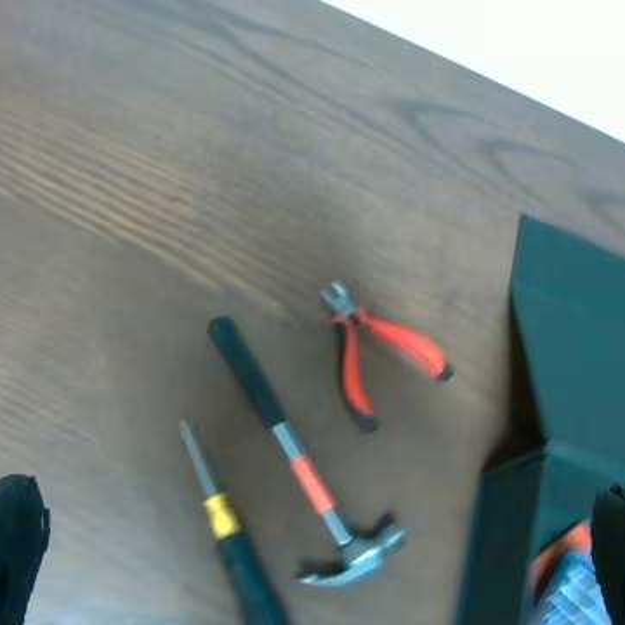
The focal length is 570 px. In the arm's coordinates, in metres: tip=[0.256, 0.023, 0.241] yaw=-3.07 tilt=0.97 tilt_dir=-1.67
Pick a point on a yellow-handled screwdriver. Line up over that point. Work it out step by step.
Yellow-handled screwdriver: at (245, 566)
Where the gripper would land: (207, 580)
Gap right in the picture ≈ 0.019 m
Gap up in the picture ≈ 0.007 m
Picture right, in the arm's axes = (cos(yaw), sin(yaw)) = (cos(-3.07), sin(-3.07)) = (-0.997, -0.072)
Picture up, in the arm's axes = (-sin(yaw), cos(yaw)) = (0.072, -0.997)
Move = gap right × picture right + gap up × picture up = 0.019 × (-0.997, -0.072) + 0.007 × (0.072, -0.997) = (-0.018, -0.008) m
New position = tip + move = (0.256, 0.023) + (-0.018, -0.008) = (0.238, 0.015) m
Length of the move = √((-0.018)² + (-0.008)²) = 0.01970 m
Lined up before moving (within 0.02 m)? 0.01970 < 0.02, so yes
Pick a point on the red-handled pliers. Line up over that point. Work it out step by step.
Red-handled pliers: at (408, 339)
Where the gripper would land: (207, 580)
Gap right in the picture ≈ 0.124 m
Gap up in the picture ≈ 0.158 m
Picture right, in the arm's axes = (cos(yaw), sin(yaw)) = (cos(-3.07), sin(-3.07)) = (-0.997, -0.072)
Picture up, in the arm's axes = (-sin(yaw), cos(yaw)) = (0.072, -0.997)
Move = gap right × picture right + gap up × picture up = 0.124 × (-0.997, -0.072) + 0.158 × (0.072, -0.997) = (-0.112, -0.166) m
New position = tip + move = (0.256, 0.023) + (-0.112, -0.166) = (0.144, -0.143) m
Length of the move = √((-0.112)² + (-0.166)²) = 0.200 m
Lined up before moving (within 0.02 m)? 0.200 ≥ 0.02, so no
